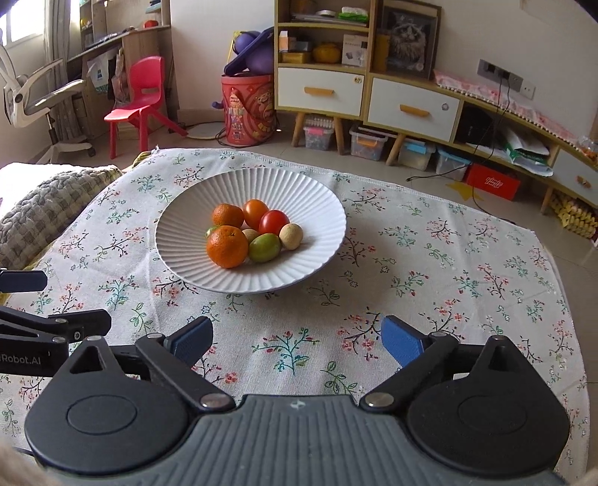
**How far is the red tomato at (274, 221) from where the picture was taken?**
29.6 cm

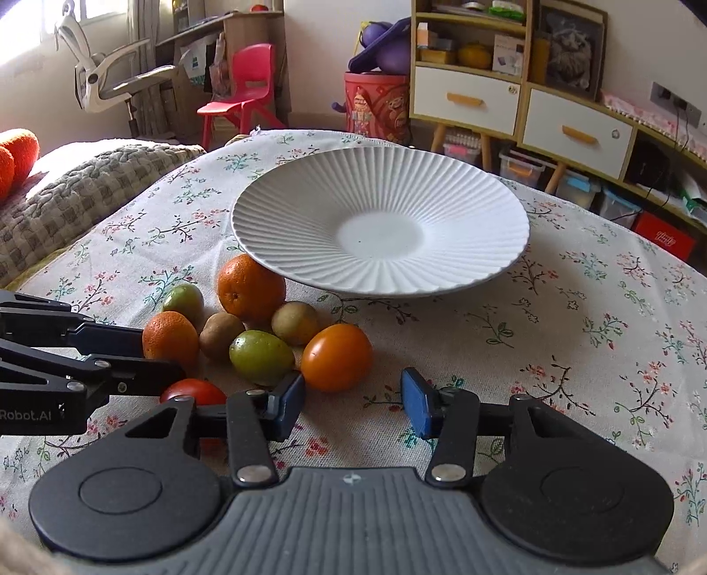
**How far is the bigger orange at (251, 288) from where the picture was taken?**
17.2 cm

